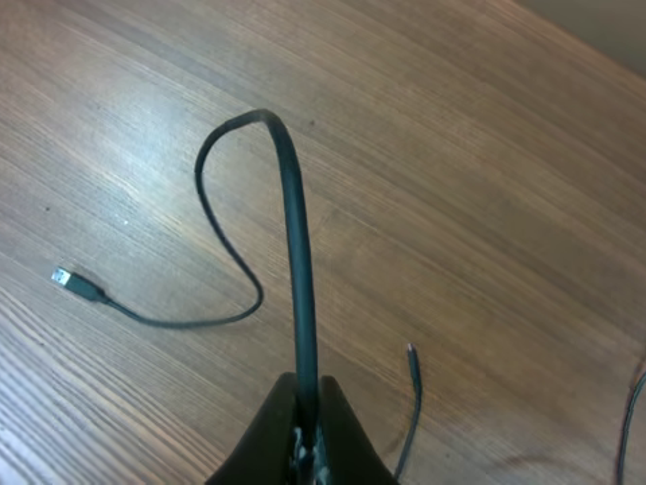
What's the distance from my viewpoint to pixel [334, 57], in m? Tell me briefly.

It's roughly 0.421 metres from the lens.

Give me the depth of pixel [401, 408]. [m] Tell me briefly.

About 0.366 metres.

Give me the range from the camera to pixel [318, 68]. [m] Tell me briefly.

Depth: 0.417 metres.

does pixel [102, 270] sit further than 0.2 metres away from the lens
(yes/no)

yes

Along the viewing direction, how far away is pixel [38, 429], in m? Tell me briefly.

It's 0.345 metres away.

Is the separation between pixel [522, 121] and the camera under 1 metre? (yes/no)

yes

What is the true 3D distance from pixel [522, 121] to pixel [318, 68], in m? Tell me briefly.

I get 0.202 metres.

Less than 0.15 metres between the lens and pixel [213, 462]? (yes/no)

no

